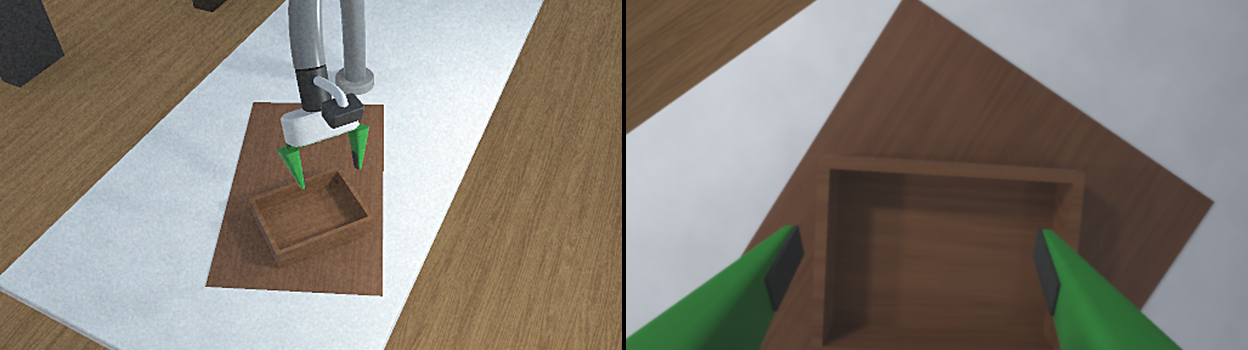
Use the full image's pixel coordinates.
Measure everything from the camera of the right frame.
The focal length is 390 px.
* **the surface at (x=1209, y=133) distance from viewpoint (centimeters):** 31.1
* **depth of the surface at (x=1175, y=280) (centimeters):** 32.0
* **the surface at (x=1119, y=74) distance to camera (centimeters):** 30.3
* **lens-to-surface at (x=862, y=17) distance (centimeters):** 29.1
